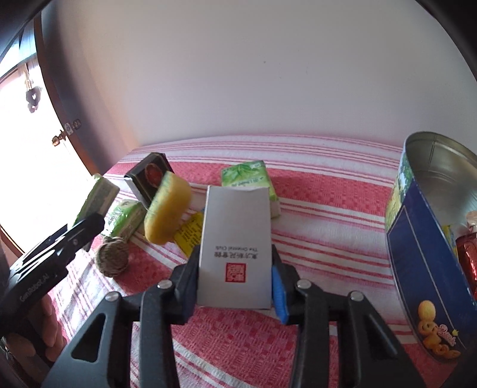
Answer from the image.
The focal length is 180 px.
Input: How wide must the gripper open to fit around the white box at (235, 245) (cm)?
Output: About 4.0 centimetres, judging by the image.
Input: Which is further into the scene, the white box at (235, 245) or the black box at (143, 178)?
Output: That would be the black box.
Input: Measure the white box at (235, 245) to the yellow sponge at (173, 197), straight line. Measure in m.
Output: Looks like 0.084 metres.
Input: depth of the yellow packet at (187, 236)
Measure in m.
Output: Approximately 0.158 metres.
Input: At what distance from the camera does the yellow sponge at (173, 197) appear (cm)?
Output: About 15.8 centimetres.
